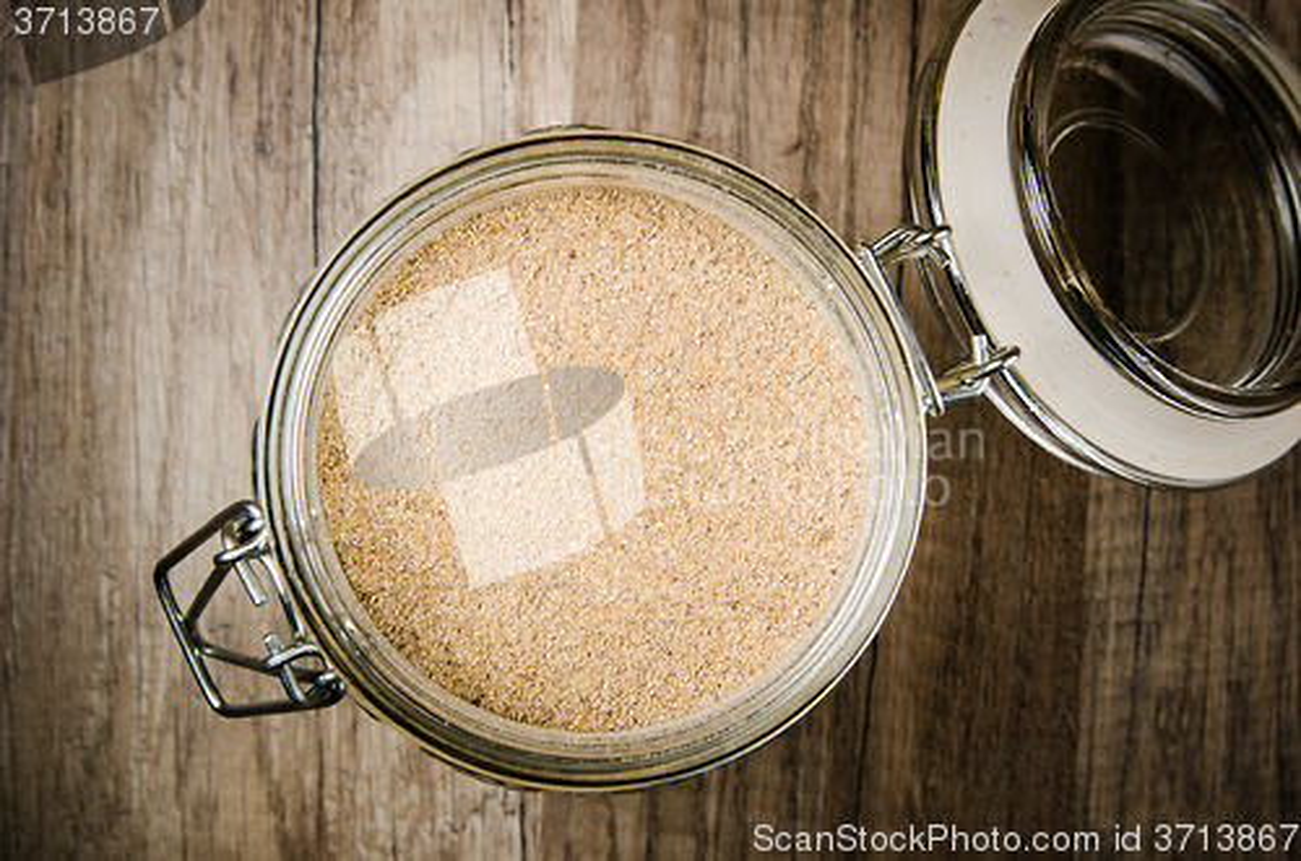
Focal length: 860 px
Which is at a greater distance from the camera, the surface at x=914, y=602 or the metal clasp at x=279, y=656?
The surface at x=914, y=602
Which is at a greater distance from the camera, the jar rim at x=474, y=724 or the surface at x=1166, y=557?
The surface at x=1166, y=557
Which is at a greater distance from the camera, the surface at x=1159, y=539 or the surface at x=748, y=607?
The surface at x=1159, y=539
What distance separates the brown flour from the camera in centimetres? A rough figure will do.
Roughly 12 centimetres
